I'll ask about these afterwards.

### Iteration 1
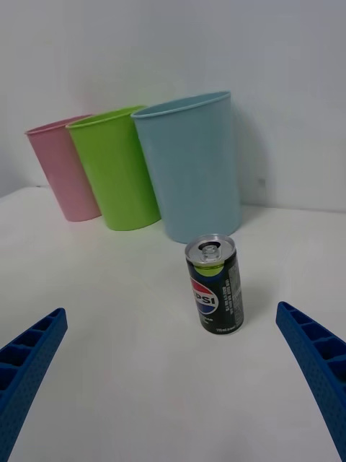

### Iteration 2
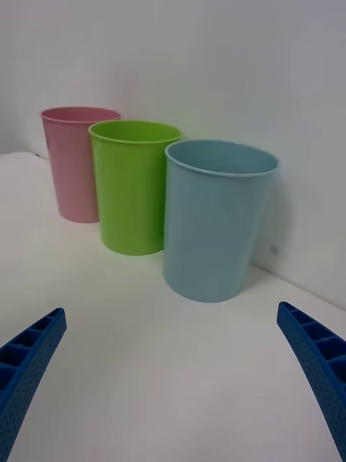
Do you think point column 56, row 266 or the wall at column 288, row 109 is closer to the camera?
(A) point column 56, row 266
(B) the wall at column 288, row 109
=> (B) the wall at column 288, row 109
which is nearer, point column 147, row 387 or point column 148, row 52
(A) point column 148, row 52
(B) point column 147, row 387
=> (B) point column 147, row 387
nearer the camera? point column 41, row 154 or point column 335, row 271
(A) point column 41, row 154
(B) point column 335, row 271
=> (B) point column 335, row 271
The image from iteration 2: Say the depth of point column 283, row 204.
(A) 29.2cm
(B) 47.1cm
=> (B) 47.1cm
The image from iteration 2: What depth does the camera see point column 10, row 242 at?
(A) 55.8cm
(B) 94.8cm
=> (A) 55.8cm
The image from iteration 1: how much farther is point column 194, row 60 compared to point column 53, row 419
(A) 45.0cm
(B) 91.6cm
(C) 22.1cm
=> (C) 22.1cm
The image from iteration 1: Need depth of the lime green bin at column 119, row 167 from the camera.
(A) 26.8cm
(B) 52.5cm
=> (B) 52.5cm
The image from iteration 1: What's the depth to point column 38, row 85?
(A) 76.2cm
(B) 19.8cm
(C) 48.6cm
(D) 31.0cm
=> (A) 76.2cm
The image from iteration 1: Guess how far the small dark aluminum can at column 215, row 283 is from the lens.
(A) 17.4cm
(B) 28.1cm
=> (B) 28.1cm
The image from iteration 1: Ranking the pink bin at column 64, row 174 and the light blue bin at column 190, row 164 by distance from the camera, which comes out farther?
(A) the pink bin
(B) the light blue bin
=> (A) the pink bin
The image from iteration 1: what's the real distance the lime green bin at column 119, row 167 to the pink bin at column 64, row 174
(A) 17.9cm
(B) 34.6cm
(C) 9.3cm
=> (A) 17.9cm
